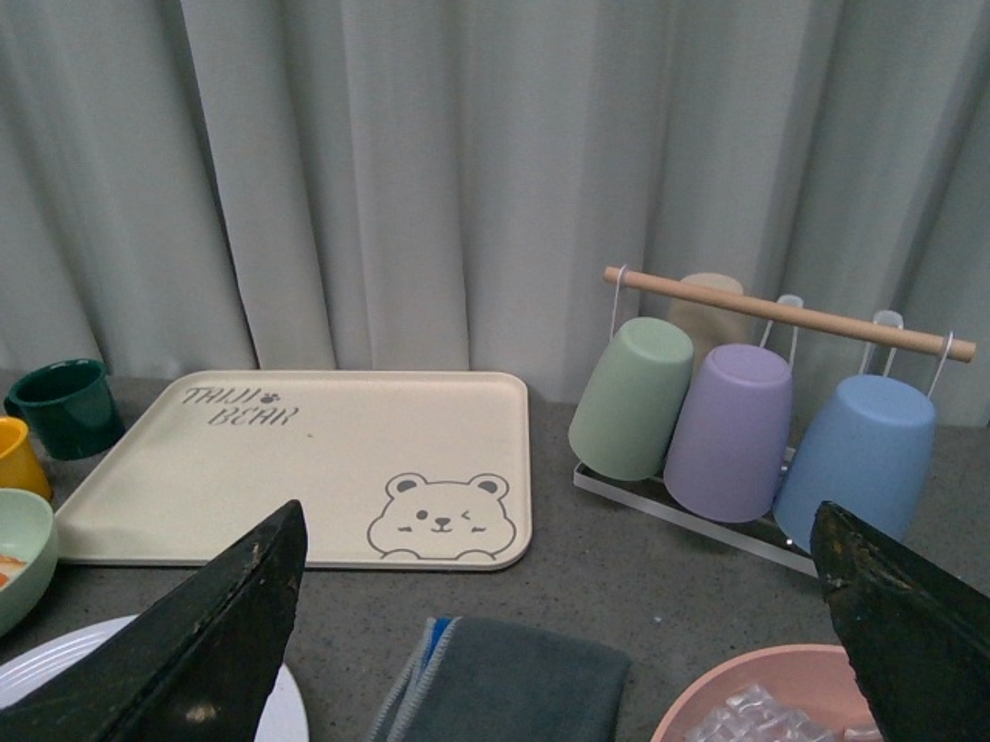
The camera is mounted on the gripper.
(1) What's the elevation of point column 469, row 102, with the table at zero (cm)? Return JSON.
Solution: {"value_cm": 28.7}
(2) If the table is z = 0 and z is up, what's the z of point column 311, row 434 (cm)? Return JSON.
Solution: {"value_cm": 0.0}
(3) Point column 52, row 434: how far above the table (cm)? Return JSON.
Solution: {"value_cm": 2.7}
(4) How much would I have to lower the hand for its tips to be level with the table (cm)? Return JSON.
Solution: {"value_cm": 27.8}
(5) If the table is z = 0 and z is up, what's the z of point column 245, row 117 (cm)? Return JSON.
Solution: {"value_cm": 27.8}
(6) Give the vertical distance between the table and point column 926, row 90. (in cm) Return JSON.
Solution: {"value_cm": 30.2}
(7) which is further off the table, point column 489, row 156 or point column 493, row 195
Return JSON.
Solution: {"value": "point column 489, row 156"}
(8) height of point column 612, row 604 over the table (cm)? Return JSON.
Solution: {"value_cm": 0.0}
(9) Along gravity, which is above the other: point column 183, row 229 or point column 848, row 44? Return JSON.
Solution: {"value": "point column 848, row 44"}
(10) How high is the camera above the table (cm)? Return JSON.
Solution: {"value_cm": 34.8}
